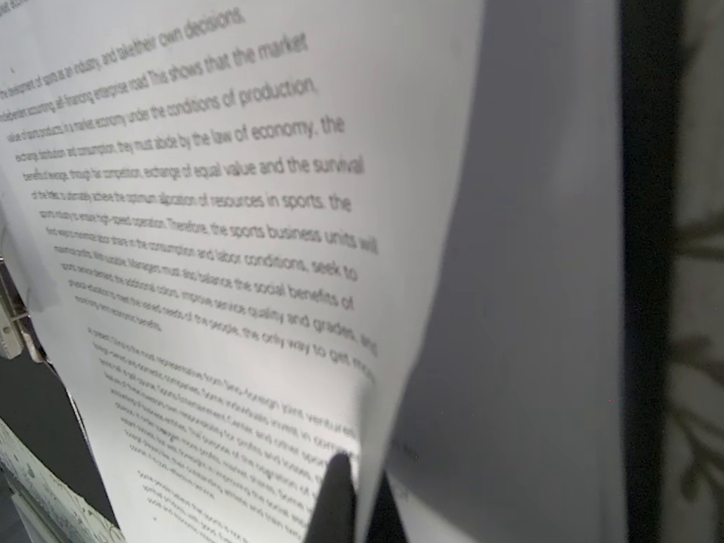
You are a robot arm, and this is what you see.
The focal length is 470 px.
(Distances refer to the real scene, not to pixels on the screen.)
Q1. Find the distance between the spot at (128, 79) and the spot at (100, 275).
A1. 7cm

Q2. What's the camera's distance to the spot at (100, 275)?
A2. 15cm

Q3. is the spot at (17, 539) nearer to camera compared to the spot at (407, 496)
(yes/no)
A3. no

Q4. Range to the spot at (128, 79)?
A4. 9cm

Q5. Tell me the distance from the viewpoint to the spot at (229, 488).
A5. 16cm

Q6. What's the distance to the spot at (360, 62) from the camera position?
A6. 6cm

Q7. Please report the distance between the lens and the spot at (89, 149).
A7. 12cm

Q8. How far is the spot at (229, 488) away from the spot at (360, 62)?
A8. 14cm

